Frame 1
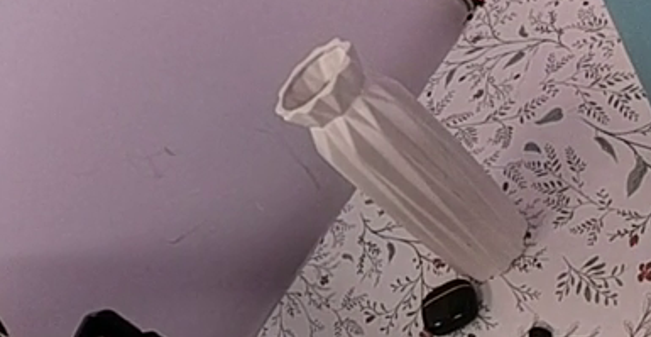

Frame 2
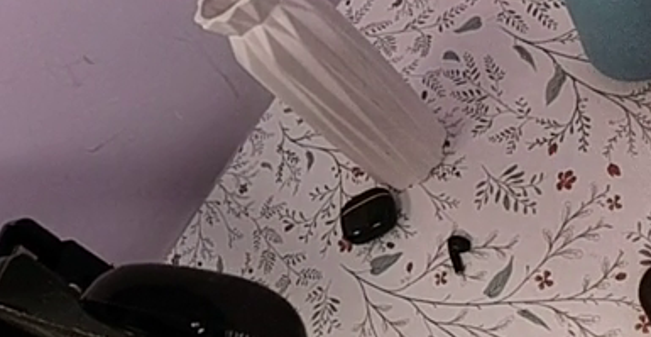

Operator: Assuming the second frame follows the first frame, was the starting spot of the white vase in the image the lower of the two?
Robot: Yes
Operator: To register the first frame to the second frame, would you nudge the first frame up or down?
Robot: Up
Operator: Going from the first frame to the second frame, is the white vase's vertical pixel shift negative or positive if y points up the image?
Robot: Positive
